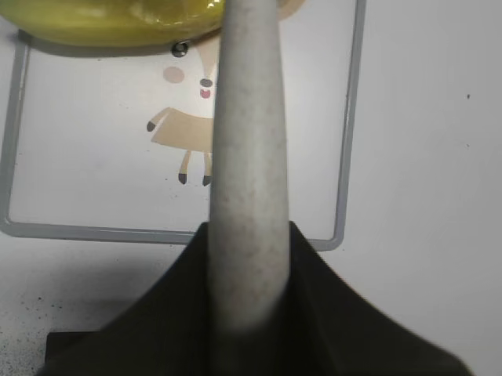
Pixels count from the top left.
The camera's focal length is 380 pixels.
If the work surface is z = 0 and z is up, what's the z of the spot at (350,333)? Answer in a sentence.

It's 197 mm up.

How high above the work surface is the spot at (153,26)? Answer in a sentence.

It's 32 mm up.

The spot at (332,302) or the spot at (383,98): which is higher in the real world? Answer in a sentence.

It's the spot at (332,302).

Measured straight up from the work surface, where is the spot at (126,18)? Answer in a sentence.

It's 34 mm up.

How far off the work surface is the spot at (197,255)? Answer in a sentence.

Its height is 158 mm.

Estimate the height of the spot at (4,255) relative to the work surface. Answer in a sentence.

Its height is 0 mm.

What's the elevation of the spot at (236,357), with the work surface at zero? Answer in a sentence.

It's 170 mm up.

